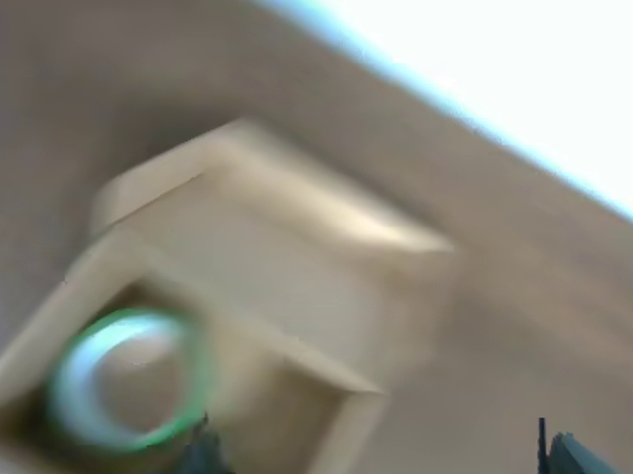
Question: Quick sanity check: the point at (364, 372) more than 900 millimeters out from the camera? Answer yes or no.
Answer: no

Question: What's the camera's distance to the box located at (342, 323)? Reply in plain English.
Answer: In this image, the depth of the box located at (342, 323) is roughly 454 millimeters.

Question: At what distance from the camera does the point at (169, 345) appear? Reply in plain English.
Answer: Seen from the camera, the point at (169, 345) lies at a depth of 436 millimeters.

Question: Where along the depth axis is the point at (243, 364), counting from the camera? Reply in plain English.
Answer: In this image, the depth of the point at (243, 364) is roughly 440 millimeters.

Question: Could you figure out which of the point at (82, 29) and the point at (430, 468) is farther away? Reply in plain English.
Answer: Between the point at (82, 29) and the point at (430, 468), the object deeper in the scene is the point at (82, 29).

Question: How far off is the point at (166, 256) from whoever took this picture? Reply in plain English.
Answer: By my estimate, the point at (166, 256) is 466 millimeters from the camera.

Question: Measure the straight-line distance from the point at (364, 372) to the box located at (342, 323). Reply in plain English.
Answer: As the crow flies, the point at (364, 372) to the box located at (342, 323) is 44 millimeters.

